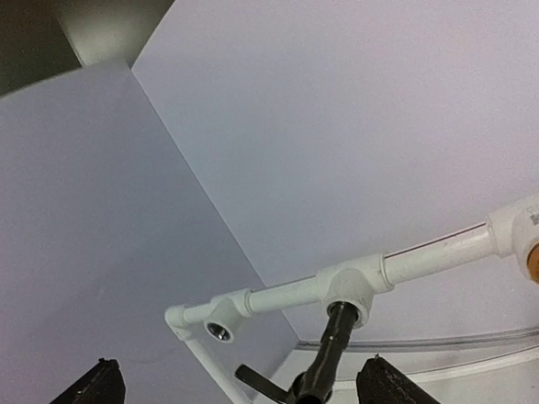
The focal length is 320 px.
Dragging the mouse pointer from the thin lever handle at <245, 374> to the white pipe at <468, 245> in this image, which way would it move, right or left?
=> right
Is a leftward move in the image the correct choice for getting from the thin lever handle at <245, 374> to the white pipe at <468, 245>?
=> no
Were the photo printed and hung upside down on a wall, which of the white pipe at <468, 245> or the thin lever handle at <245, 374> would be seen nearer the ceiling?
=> the thin lever handle
